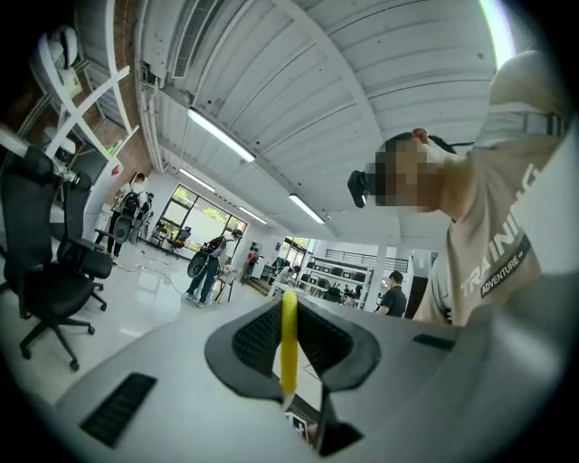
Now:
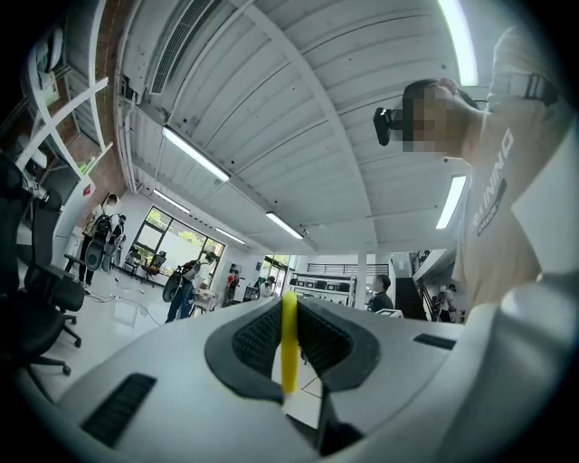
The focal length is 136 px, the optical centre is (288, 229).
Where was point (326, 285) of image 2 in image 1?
[342, 272]
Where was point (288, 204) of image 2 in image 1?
[311, 188]
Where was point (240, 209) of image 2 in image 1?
[263, 190]
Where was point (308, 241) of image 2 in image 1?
[329, 227]
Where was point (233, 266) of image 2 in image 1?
[254, 244]
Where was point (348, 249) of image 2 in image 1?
[370, 239]
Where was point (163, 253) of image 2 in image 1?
[188, 228]
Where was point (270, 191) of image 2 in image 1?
[295, 173]
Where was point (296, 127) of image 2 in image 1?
[323, 109]
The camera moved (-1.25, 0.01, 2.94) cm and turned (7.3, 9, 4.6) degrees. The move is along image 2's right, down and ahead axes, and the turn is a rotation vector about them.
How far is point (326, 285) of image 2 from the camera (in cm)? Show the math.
Match in image 1: (342, 272)
Lens distortion: small
With the camera's turn undone = (342, 272) rotated by (-7.3, -9, -4.6) degrees = (324, 285)
Parallax in x = 324 - 326 = -2 px, too small to triangulate
Depth ≈ 343.0 cm
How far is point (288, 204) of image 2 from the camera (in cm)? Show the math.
Match in image 1: (311, 188)
Lens distortion: small
With the camera's turn undone = (311, 188) rotated by (-7.3, -9, -4.6) degrees = (287, 206)
Parallax in y = 206 - 204 = 2 px, too small to triangulate
Depth ≈ 288.5 cm
